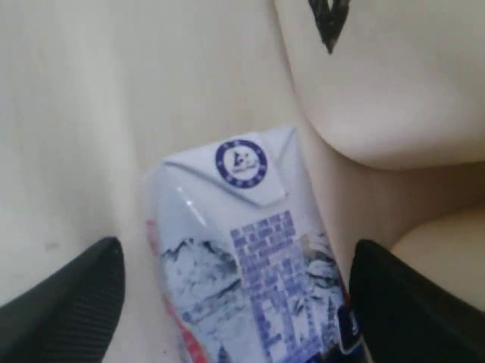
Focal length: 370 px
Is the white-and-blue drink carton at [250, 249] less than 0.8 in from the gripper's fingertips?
No.
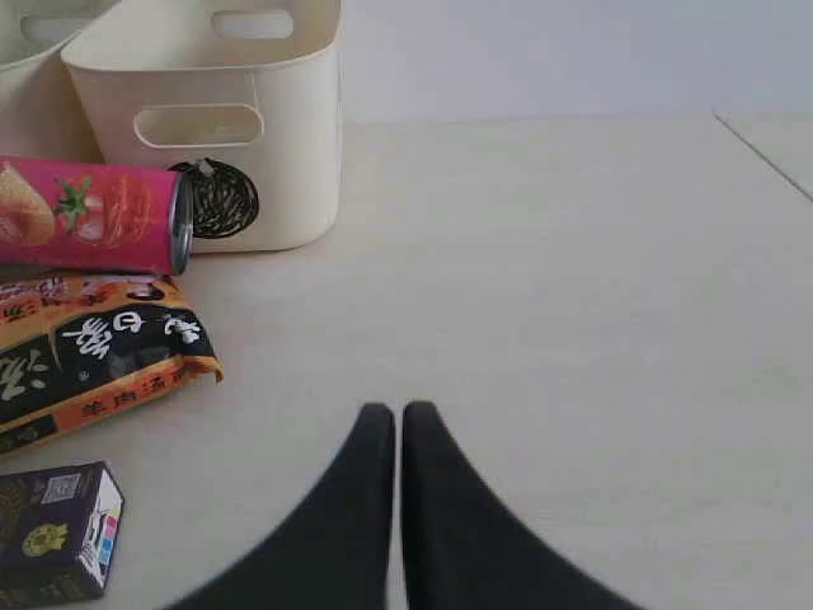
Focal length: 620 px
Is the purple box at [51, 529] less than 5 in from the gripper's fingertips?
No.
